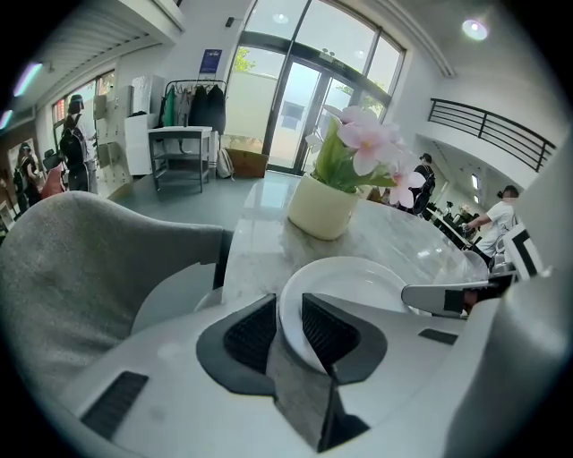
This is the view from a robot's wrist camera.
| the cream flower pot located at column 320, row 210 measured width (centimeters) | 9 |
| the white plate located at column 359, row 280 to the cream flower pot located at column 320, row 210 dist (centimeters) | 10 |
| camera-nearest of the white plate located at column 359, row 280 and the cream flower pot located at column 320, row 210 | white plate |
